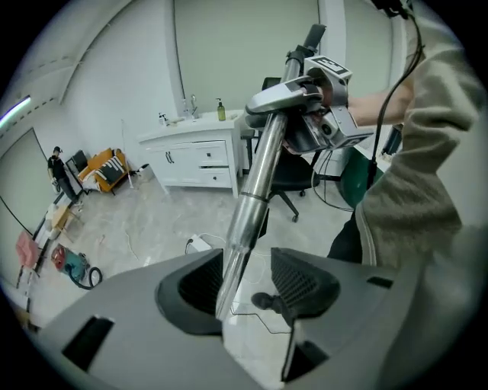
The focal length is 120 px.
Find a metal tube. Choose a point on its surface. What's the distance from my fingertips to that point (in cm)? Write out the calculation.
Where the fingertips would meet: pixel (254, 247), depth ≈ 11.0 cm
Metal tube: pixel (249, 213), depth ≈ 11.7 cm
Ahead = object depth - fingertip depth = 11.7 - 11.0 = 0.7 cm
Right of the fingertips ≈ -0.5 cm
Down from the fingertips ≈ -3.4 cm
Straight-line distance = √(ahead² + right² + down²) = √(0.7² + (-0.5)² + (-3.4)²) = 3.5 cm
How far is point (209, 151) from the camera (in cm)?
90.6
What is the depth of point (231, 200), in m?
1.283
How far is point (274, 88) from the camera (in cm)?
11.1
